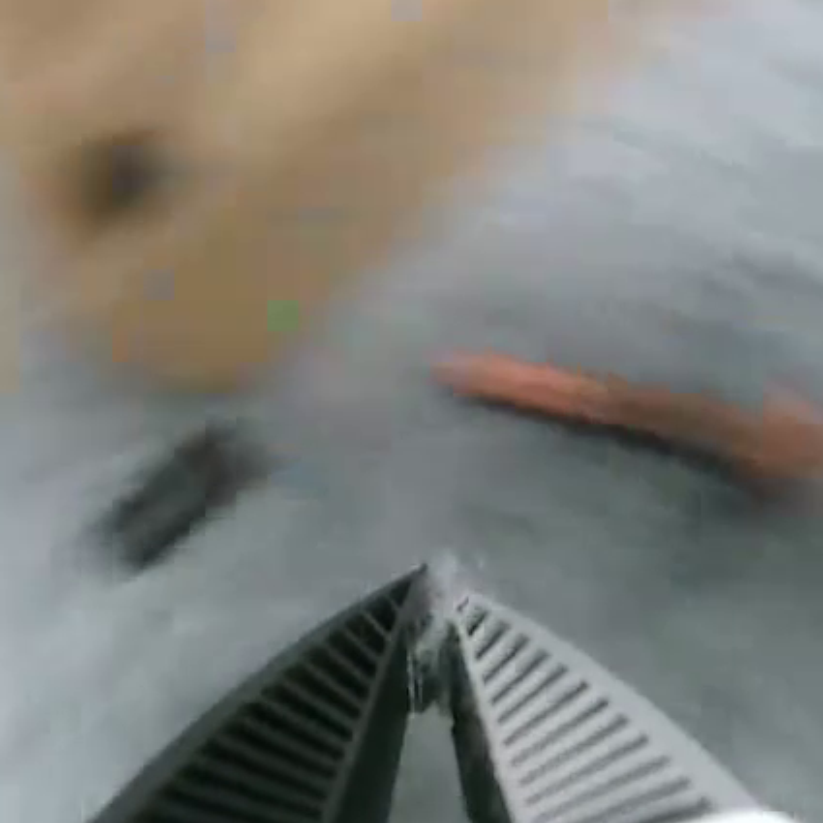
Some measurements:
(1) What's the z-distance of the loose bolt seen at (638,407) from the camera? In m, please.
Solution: The depth is 0.166 m.
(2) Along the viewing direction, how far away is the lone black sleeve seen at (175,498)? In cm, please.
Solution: The lone black sleeve seen at (175,498) sits about 20.8 cm away.
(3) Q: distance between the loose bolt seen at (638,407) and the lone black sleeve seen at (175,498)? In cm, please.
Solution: I get 11.2 cm.
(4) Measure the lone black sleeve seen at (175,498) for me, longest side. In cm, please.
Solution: Looks like 4.6 cm.
